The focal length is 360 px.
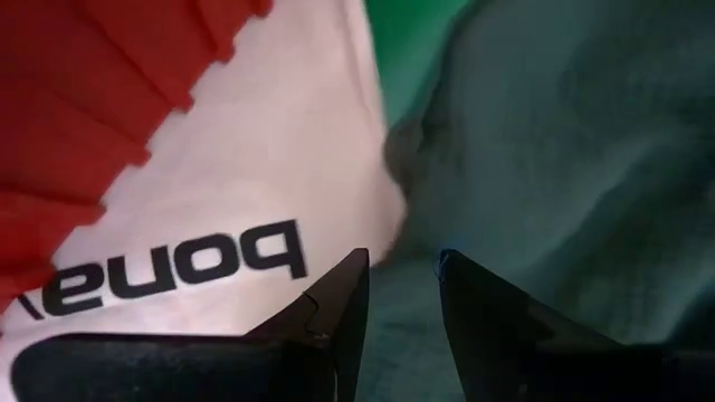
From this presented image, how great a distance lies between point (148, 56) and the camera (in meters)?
0.13

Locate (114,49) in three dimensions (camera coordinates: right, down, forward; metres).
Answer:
(-0.081, -0.051, 0.118)

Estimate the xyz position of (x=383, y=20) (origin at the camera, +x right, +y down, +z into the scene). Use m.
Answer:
(0.012, -0.098, 0.192)

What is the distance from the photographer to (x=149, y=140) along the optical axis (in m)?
0.17

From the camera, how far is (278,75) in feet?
0.59

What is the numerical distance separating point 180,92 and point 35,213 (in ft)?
0.24

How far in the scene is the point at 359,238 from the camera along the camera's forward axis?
0.17 metres

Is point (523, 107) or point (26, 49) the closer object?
point (26, 49)

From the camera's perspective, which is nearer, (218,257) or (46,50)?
(46,50)

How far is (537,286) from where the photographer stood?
17.2 centimetres

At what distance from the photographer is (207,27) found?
0.510 ft

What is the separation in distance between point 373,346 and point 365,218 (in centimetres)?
5.8

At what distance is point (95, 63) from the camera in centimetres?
11.4

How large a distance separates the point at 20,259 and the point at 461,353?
0.540 ft

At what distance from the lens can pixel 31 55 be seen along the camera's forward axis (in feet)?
0.31

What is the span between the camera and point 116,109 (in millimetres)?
136

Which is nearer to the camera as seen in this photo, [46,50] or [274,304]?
[46,50]

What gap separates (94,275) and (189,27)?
0.11m

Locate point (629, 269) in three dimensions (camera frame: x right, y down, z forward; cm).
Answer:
(12.7, 3.1, 16.9)

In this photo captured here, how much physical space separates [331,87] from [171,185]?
0.293 ft

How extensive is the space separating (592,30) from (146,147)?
0.24 meters
